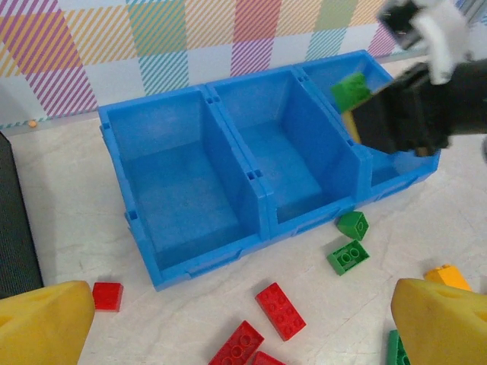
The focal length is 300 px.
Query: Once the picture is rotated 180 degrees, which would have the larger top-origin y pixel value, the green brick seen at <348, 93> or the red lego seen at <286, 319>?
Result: the green brick
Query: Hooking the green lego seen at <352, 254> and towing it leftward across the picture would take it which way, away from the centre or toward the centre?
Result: toward the centre
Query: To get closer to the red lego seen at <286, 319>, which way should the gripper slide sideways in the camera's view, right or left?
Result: right
